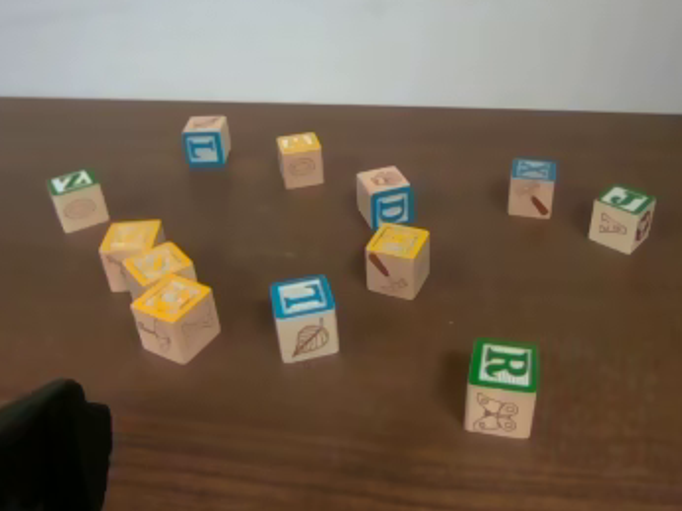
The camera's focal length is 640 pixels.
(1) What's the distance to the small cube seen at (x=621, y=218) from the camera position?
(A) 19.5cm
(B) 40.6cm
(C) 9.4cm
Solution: (B) 40.6cm
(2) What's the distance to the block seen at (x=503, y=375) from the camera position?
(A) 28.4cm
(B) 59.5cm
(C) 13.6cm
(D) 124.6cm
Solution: (A) 28.4cm
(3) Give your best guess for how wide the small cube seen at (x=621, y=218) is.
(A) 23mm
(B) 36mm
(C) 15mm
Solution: (B) 36mm
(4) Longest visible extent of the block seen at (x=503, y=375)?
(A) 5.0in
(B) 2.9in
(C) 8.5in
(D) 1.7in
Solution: (D) 1.7in
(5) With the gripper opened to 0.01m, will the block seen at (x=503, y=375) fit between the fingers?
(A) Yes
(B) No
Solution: (B) No
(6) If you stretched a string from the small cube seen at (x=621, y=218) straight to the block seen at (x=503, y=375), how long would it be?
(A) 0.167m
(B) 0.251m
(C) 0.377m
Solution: (A) 0.167m
